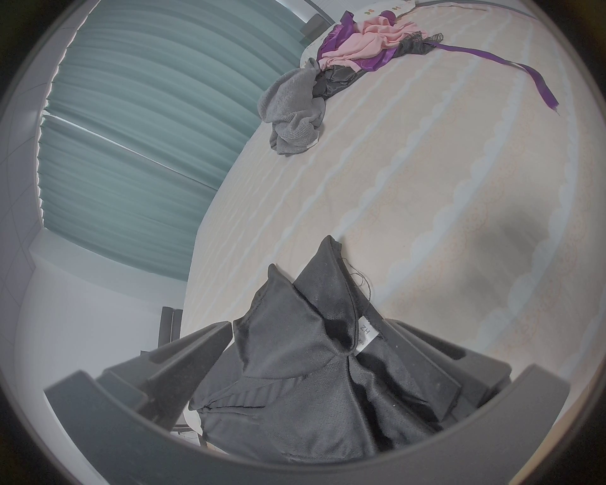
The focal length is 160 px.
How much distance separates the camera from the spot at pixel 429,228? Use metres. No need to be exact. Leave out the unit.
0.11
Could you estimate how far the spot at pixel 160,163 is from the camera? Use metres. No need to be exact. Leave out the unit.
1.13
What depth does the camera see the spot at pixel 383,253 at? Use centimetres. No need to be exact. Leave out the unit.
13
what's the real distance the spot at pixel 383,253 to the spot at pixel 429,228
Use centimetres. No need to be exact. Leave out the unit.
4
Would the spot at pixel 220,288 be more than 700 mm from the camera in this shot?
no
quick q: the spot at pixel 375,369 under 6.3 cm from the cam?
no
